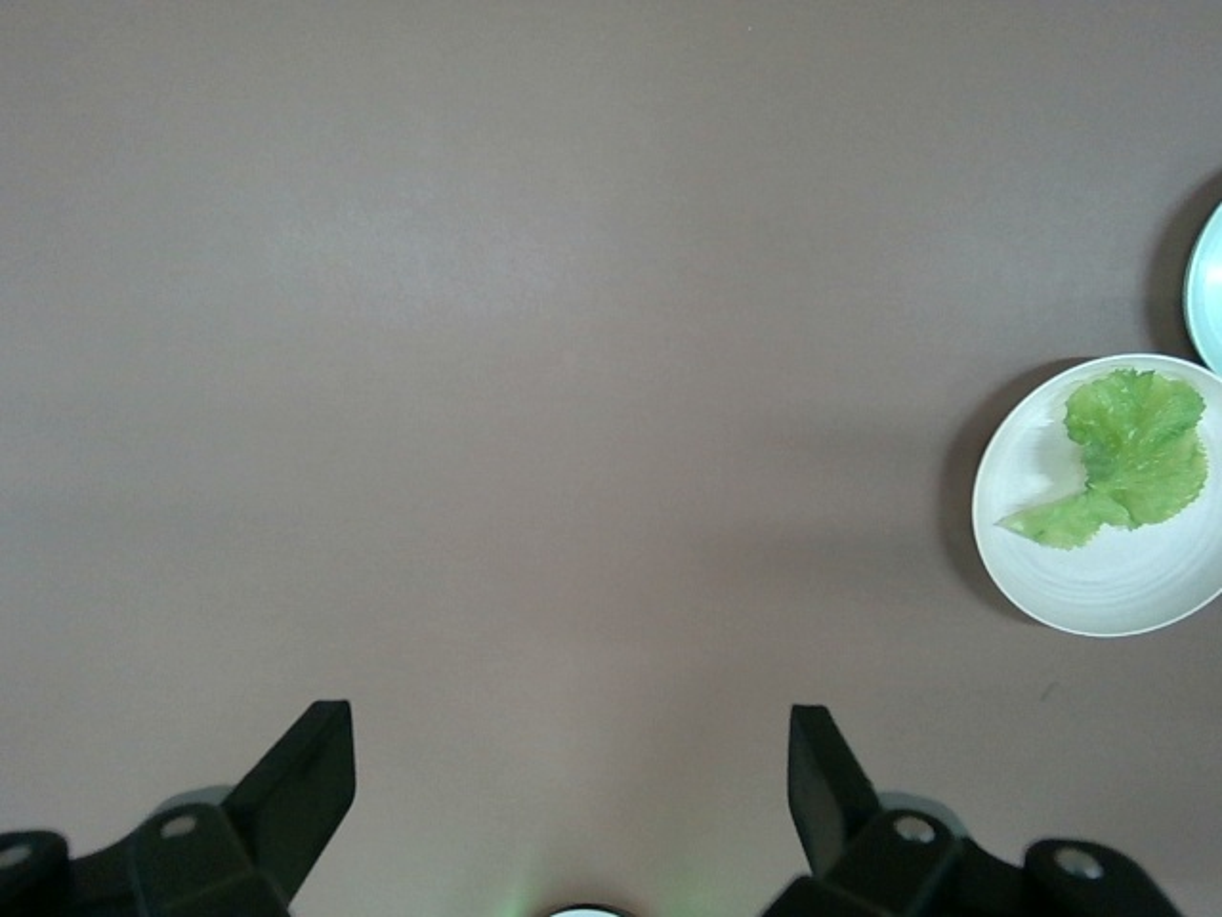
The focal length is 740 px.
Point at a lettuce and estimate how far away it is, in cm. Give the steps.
Pixel: (1131, 419)
Endpoints: (1079, 544), (1170, 381)
Size in the image = sqrt((1170 - 1079)**2 + (544 - 381)**2) = 187 px
Physical size ~ 14.1 cm
Depth = focal length * physical size / size in the image = 740 * 14.1 / 187 = 55.8 cm
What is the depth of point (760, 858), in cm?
67.8
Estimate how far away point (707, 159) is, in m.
0.571
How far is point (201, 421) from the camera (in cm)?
63.3
